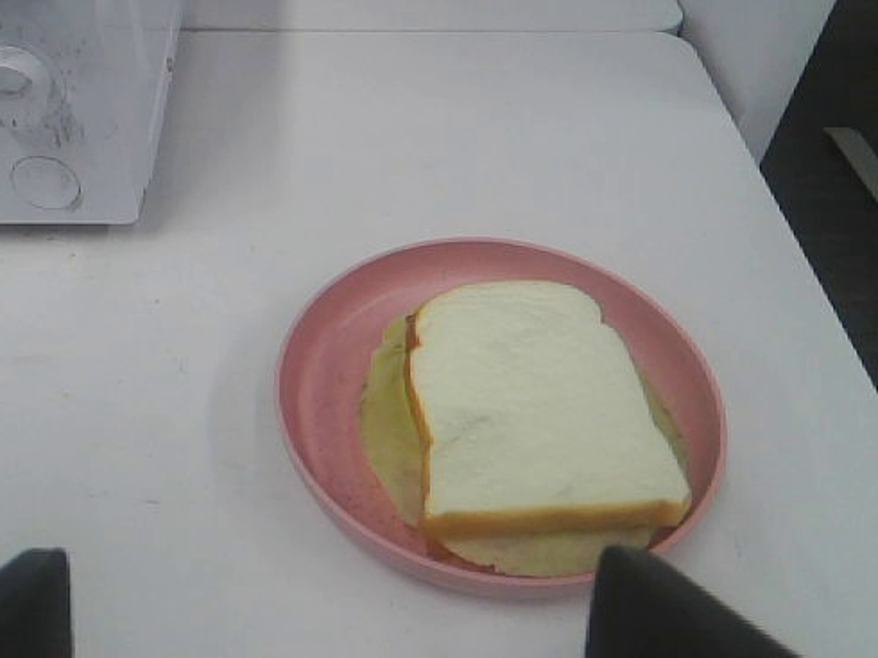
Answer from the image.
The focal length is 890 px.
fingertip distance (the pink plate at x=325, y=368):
13.0 inches
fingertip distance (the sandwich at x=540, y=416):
10.9 inches
